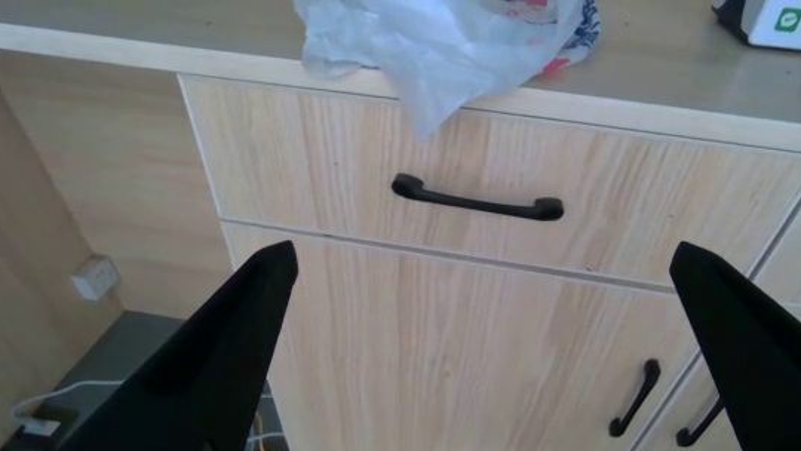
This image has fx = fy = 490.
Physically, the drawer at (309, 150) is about 43.3 centimetres in length.
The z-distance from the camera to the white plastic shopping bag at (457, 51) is 27.1 centimetres.
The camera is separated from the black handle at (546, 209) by 35.4 centimetres.
